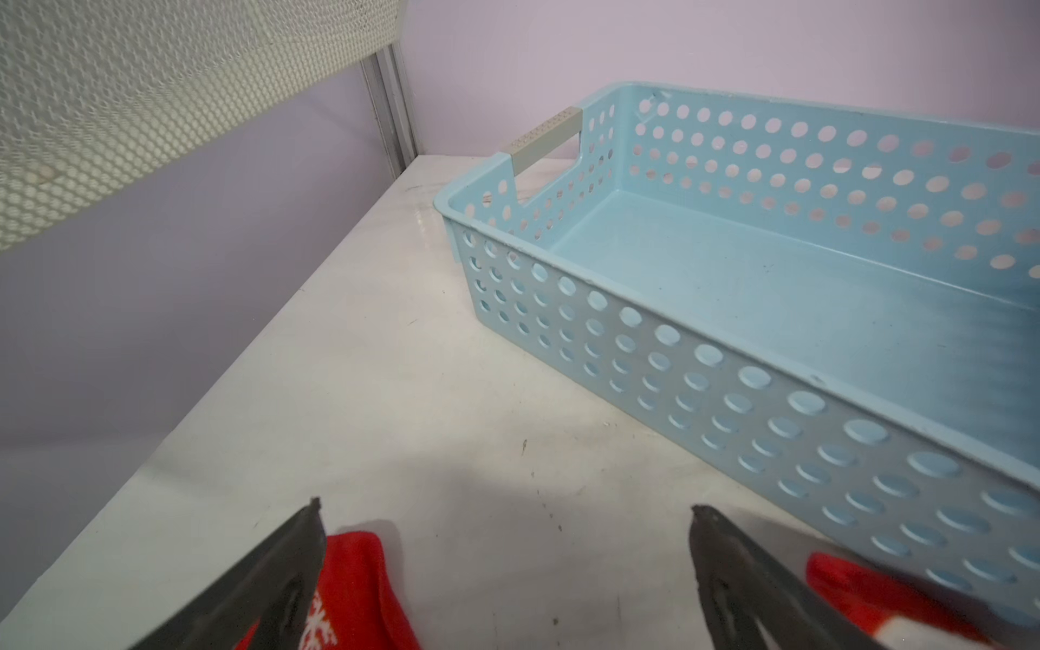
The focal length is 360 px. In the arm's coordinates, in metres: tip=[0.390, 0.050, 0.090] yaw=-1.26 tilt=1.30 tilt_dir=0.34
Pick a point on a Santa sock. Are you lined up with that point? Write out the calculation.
Santa sock: pixel (890, 610)
Spot straight below the gripper: (529, 600)
Error right in the picture ~ 0.129 m
Error up in the picture ~ -0.006 m
Picture right, in the arm's axes = (cos(yaw), sin(yaw)) = (cos(-1.26), sin(-1.26)) = (0.306, -0.952)
Picture up, in the arm's axes = (-sin(yaw), cos(yaw)) = (0.952, 0.306)
Move = error right * picture right + error up * picture up = 0.129 * (0.306, -0.952) + (-0.006) * (0.952, 0.306) = (0.034, -0.125) m
New position = tip + move = (0.390, 0.050) + (0.034, -0.125) = (0.424, -0.075) m
Distance to move = sqrt(0.034**2 + (-0.125)**2) = 0.130 m
Lined up (within 0.02 m)? 0.130 >= 0.02, so no
